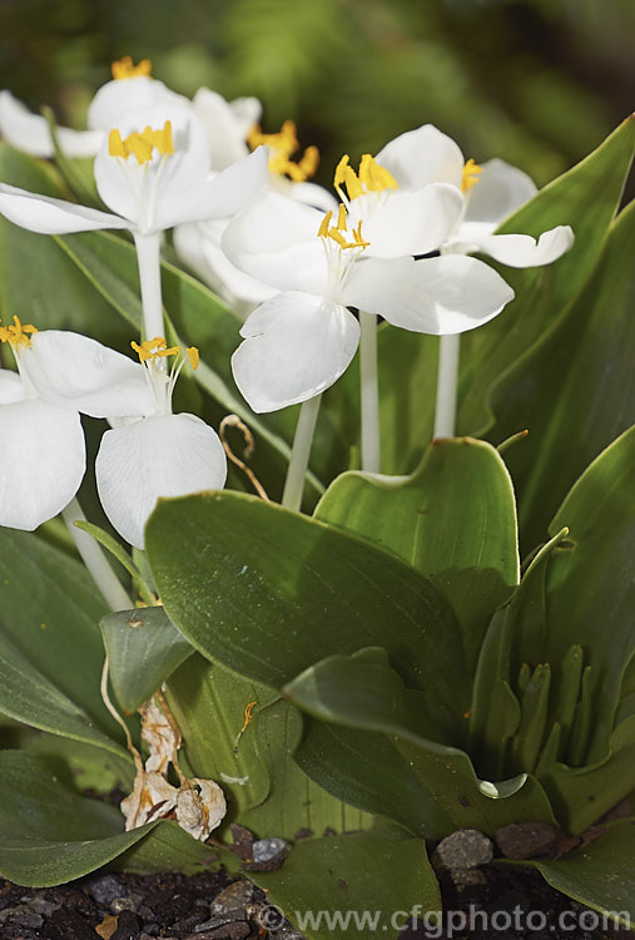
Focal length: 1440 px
What would the white petal seen at x=428, y=292 measure tip to tip, in m?
Answer: 0.021 metres
